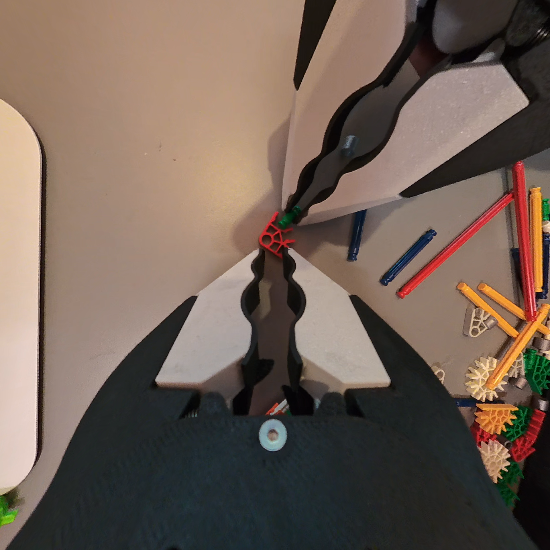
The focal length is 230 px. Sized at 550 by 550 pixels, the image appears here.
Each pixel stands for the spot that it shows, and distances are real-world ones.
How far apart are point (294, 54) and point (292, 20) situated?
0.75 inches

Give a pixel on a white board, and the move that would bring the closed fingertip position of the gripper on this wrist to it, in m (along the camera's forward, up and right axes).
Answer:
[17, 267], offset (-0.025, -0.012, -0.142)

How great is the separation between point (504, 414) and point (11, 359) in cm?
35.7

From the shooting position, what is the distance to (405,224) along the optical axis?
17.2 cm

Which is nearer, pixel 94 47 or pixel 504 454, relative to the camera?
pixel 94 47

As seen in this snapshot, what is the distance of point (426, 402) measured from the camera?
58 mm

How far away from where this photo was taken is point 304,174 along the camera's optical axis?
0.11 meters

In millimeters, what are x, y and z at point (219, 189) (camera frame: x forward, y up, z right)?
(146, 54, -35)

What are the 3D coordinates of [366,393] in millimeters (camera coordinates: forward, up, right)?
(61, -31, 24)

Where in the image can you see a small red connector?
(272,236)

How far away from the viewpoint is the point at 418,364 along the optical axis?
2.68 inches

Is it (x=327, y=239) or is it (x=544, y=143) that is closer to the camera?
(x=544, y=143)

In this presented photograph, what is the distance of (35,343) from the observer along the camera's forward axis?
0.13 metres

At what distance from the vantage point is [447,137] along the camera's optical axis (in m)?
0.08

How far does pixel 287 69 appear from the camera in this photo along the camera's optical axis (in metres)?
0.15

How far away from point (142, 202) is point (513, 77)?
163 millimetres

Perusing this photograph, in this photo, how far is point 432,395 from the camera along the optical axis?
60mm

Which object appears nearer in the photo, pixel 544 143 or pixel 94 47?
pixel 544 143

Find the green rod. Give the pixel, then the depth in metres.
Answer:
(288, 216), 0.143 metres

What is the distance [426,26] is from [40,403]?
26.4 centimetres
